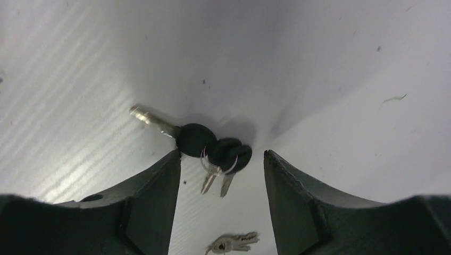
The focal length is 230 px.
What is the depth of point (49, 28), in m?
0.10
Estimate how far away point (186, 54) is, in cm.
12.1
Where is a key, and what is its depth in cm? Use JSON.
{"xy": [193, 135], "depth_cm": 14.3}
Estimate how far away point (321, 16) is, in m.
0.12
